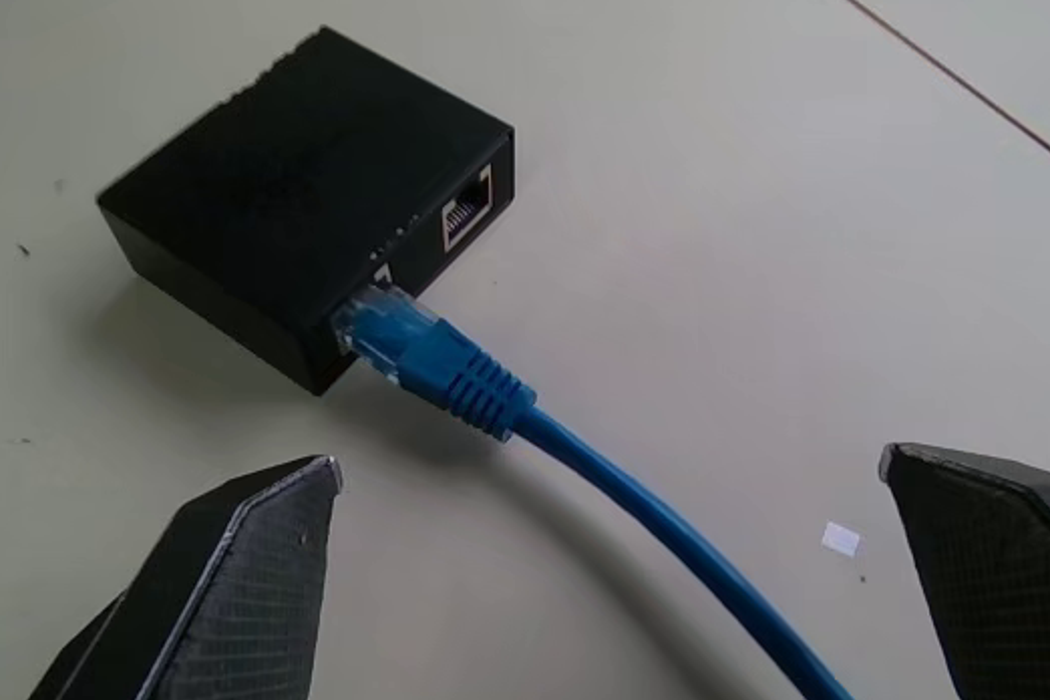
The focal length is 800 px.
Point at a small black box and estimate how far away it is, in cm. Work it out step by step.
Location: (340, 173)
Opposite edges: (196, 308), (421, 81)
Size in the image = √((421 - 196)² + (308 - 81)²) = 320 px
Real size ≈ 6.6 cm
Distance = focal length · real size / size in the image = 800 · 6.6 / 320 = 16.5 cm
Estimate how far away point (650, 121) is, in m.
0.193
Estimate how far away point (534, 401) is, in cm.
14.2
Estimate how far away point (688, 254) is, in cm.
17.4
